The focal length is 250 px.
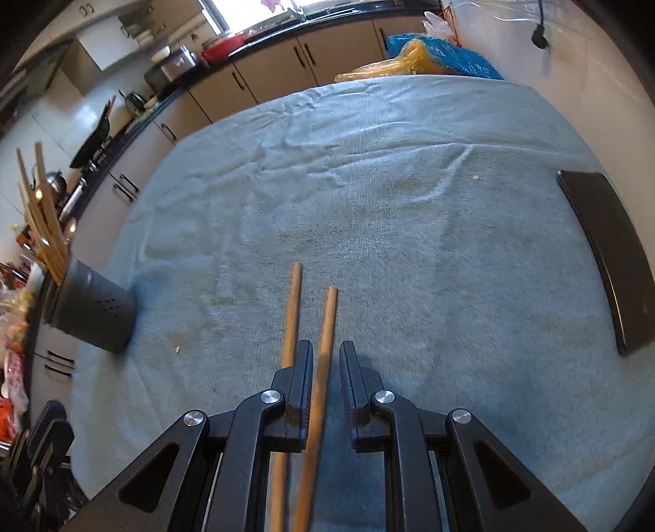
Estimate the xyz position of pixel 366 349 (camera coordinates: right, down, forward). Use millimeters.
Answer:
(24, 38, 137)

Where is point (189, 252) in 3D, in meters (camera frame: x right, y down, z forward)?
(-0.133, -0.030, 0.225)

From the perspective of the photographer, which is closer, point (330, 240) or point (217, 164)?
point (330, 240)

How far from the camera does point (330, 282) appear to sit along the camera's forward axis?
0.162 m

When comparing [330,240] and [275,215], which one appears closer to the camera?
[330,240]

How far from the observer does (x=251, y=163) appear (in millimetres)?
259

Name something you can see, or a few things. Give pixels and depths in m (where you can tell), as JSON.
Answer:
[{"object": "chopsticks", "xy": [327, 329], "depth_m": 0.147}, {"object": "holder", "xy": [94, 311]}]

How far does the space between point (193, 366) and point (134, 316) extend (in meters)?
0.115

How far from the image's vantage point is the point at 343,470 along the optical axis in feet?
0.359

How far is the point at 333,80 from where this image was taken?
3.213 ft

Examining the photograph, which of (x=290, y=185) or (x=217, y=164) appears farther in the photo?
(x=217, y=164)

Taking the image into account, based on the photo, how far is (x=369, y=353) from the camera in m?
0.135

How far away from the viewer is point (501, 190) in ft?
0.488

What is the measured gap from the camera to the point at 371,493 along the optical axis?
0.323 ft

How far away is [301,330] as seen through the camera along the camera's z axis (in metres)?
0.154

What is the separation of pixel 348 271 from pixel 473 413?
4.53 inches

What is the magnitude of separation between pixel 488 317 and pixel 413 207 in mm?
92

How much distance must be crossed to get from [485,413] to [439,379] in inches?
1.37
